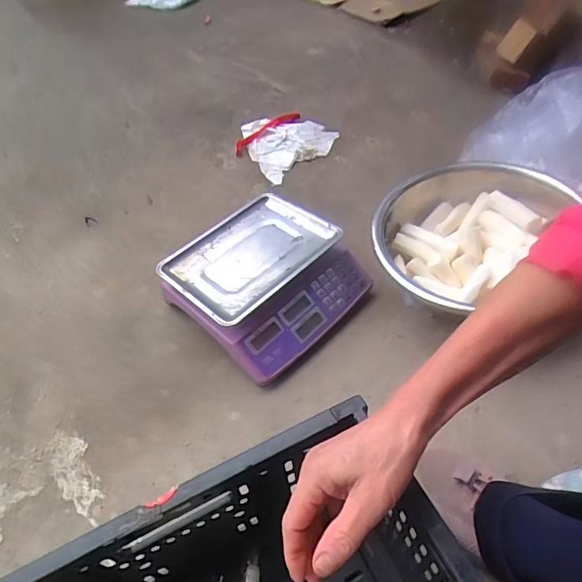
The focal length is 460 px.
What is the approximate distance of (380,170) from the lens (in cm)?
113.7

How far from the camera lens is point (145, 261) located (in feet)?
3.203

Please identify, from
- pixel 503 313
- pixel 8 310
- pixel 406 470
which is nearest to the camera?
pixel 406 470

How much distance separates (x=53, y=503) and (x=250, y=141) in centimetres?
99.9

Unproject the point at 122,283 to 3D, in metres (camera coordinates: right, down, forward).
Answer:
(-0.342, -0.015, 0.925)

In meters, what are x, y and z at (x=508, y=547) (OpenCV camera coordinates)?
(0.158, 0.186, 0.331)

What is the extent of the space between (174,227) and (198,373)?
44.9cm

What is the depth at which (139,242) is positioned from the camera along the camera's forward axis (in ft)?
3.330

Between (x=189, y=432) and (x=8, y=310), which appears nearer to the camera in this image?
(x=189, y=432)

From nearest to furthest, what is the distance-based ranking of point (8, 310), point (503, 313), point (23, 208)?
point (503, 313) < point (8, 310) < point (23, 208)

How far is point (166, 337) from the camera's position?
0.798 m

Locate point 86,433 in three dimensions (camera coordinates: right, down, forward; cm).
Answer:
(-31.2, 21.8, 69.8)

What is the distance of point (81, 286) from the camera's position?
90.3cm

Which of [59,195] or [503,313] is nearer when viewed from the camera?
[503,313]

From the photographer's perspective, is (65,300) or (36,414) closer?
(36,414)

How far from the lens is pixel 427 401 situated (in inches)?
12.74

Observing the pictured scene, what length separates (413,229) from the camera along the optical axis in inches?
35.15

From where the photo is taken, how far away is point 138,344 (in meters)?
0.794

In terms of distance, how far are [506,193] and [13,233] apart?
103.8 cm

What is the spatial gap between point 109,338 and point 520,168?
85.5 cm

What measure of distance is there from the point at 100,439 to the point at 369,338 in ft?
1.472

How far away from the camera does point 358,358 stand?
2.402 ft

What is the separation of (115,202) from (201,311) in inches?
20.27
